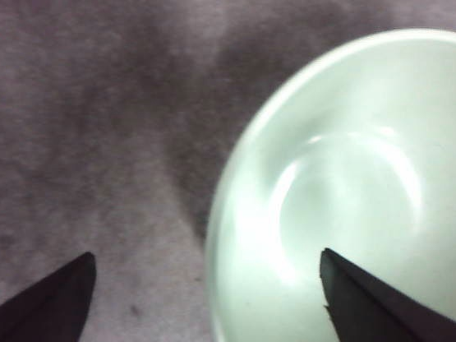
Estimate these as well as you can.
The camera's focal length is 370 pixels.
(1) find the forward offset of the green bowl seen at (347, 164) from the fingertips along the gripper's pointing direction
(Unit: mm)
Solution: 48
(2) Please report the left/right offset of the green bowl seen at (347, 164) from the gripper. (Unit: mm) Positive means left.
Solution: -59
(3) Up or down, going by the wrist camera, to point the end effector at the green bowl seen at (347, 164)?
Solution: up
